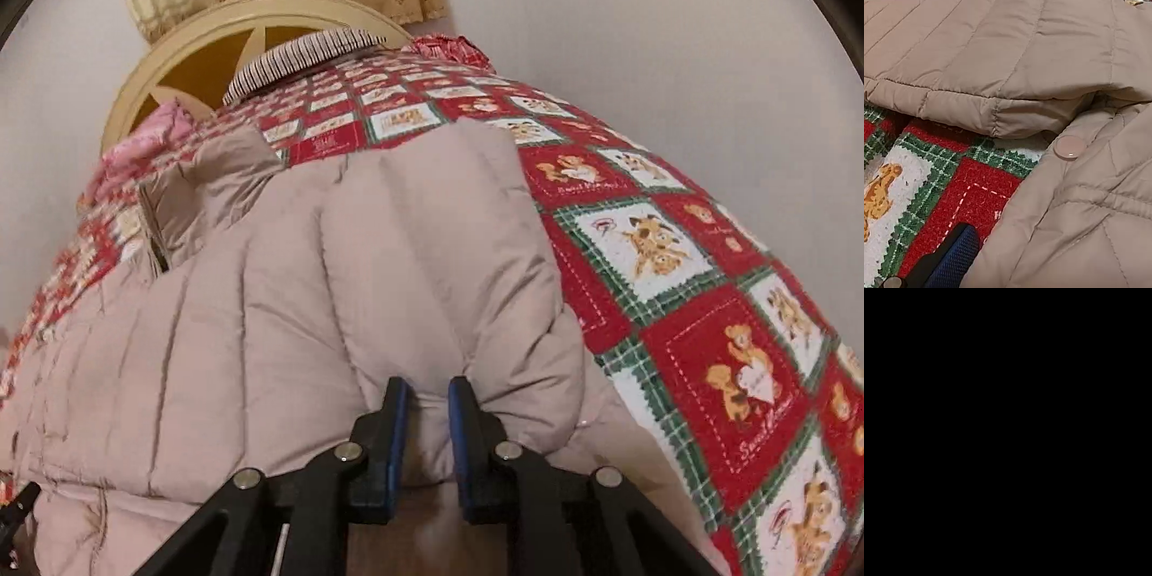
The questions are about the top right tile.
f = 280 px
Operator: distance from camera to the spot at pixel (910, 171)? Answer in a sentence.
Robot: The distance between the lens and the spot at pixel (910, 171) is 140 millimeters.
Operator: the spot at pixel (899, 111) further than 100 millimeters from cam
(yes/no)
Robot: Yes
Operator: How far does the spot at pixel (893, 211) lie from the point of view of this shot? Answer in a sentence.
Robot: The spot at pixel (893, 211) appears at a camera distance of 128 millimeters.
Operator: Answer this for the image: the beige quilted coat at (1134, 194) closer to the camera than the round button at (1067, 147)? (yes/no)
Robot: Yes
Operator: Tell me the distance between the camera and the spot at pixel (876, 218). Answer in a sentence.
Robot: From the viewpoint of this photo, the spot at pixel (876, 218) is 126 millimeters away.
